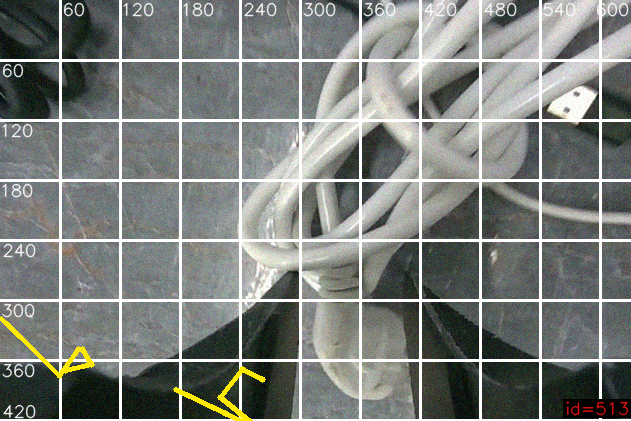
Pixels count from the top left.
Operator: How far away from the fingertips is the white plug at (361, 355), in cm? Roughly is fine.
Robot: The fingertips are 3 centimetres from the white plug at (361, 355).
